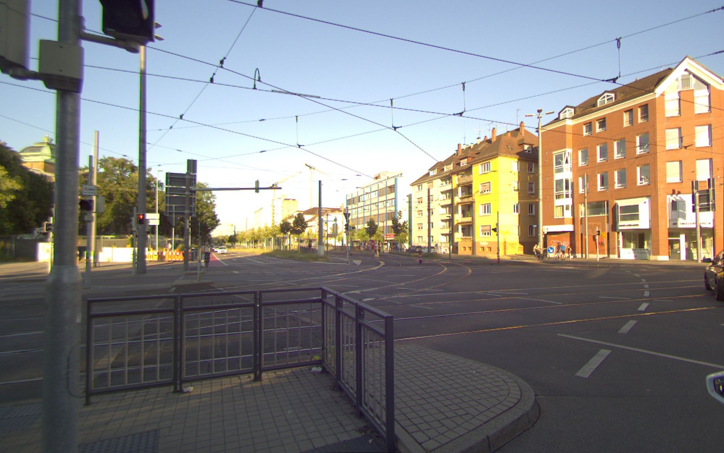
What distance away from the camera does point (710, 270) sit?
9.39m

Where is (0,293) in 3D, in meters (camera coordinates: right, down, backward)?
(-11.07, 1.86, -11.29)

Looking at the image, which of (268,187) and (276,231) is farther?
(276,231)

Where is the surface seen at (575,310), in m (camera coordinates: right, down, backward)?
(4.78, 1.77, -8.42)

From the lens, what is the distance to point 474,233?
2425 inches

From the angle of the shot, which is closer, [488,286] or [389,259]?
[488,286]

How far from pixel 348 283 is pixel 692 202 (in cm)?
3825

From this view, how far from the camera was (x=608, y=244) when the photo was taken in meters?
42.7

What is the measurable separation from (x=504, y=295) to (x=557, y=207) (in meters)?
43.0

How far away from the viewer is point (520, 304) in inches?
361

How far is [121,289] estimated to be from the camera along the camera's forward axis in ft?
39.6

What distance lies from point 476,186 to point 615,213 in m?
22.8

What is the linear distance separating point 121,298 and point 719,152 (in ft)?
165

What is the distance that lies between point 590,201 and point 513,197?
1234cm

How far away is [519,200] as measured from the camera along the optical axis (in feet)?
193

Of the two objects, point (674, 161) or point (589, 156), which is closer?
point (674, 161)

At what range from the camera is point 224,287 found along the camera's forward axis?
12769mm

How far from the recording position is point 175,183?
80.7 ft

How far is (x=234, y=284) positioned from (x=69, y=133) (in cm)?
1244

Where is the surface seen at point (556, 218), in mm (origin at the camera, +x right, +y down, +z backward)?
(24734, -1286, -47823)

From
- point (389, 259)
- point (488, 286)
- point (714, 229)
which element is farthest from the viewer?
point (714, 229)

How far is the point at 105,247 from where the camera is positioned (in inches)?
1507

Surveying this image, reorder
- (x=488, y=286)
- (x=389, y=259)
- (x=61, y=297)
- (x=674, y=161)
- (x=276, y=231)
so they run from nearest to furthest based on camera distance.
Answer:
(x=61, y=297) < (x=488, y=286) < (x=389, y=259) < (x=674, y=161) < (x=276, y=231)
